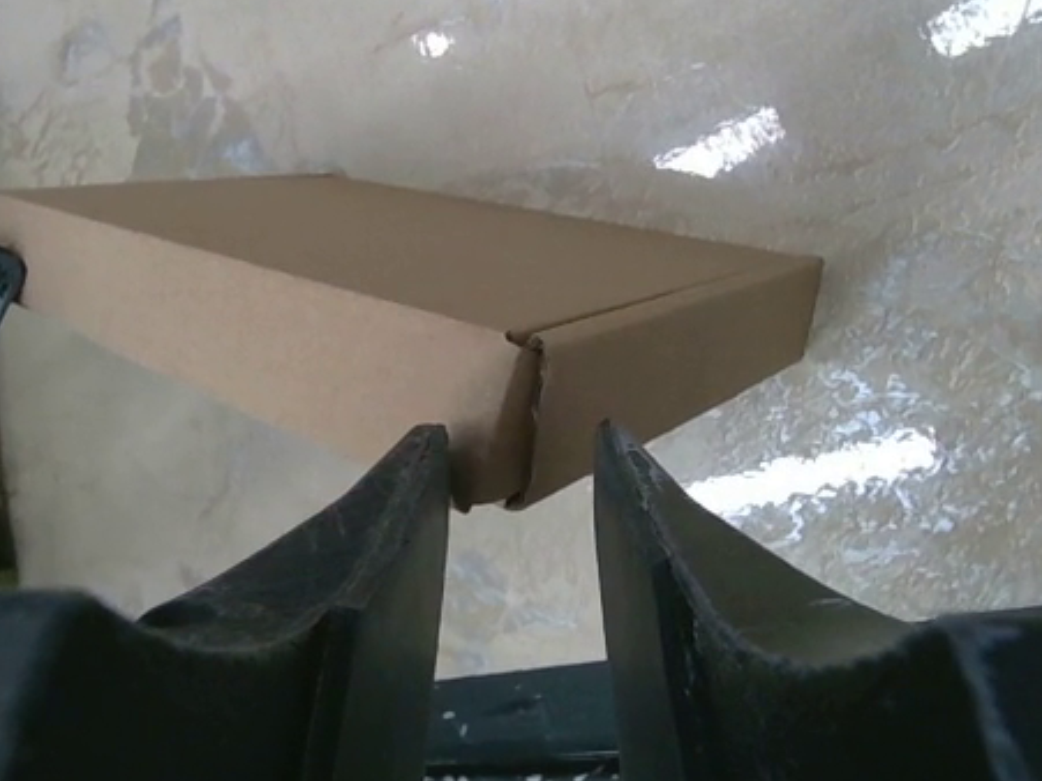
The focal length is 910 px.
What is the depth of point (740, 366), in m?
0.21
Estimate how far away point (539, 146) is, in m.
0.30
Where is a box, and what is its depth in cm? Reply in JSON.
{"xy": [356, 313], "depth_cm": 16.7}
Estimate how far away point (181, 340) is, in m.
0.20
